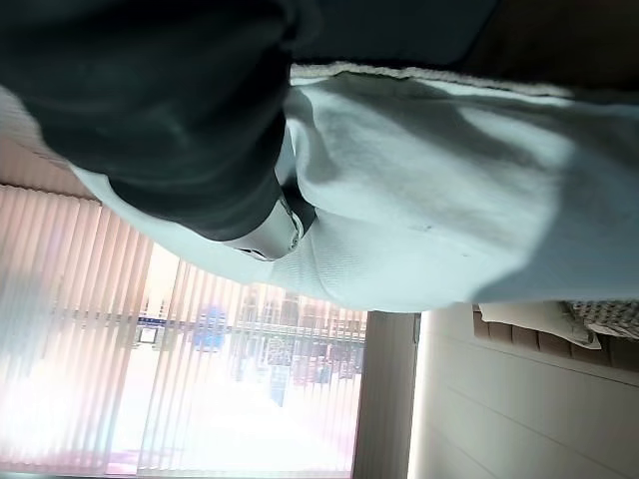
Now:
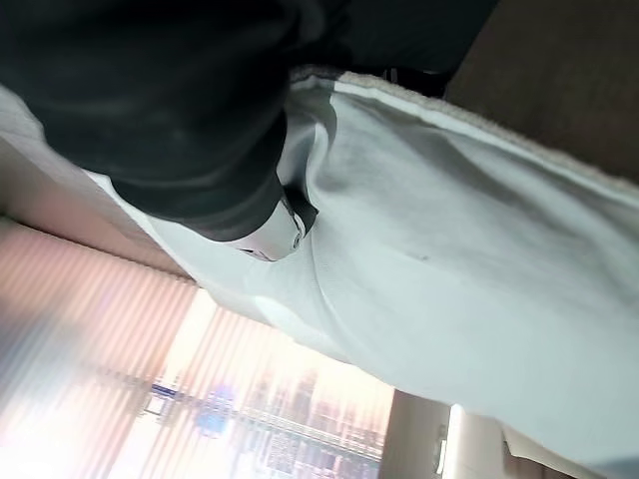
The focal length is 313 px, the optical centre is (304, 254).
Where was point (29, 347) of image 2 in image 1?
out of view
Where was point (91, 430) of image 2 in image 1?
[88, 370]
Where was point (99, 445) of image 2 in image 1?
[101, 380]
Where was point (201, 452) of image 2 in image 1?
[204, 366]
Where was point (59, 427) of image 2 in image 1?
[53, 374]
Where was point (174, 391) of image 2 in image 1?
[163, 320]
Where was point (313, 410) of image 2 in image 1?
[301, 313]
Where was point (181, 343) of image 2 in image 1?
[157, 275]
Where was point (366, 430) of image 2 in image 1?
[350, 321]
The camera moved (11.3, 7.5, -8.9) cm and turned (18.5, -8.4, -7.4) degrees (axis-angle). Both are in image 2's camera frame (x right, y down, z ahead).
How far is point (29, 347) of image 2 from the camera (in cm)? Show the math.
Same point in image 1: out of view, so can't triangulate
Depth ≈ 176.5 cm
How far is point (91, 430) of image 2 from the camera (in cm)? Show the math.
Same point in image 1: (88, 370)
Lens distortion: small
With the camera's turn undone = (88, 370) rotated by (-18.5, 8.4, 7.4) degrees = (100, 455)
Disparity in y = 455 − 430 = 25 px
Pixels from centre = 455 − 254 = 201 px
Depth = (focal length × move down − pixels from centre × move ahead) ÷ disparity = (313 × 7.5 − 201 × (-8.9)) ÷ 25 = (2347.5 − (-1788.9)) ÷ 25 = 4136.4 ÷ 25 = 165.5 cm
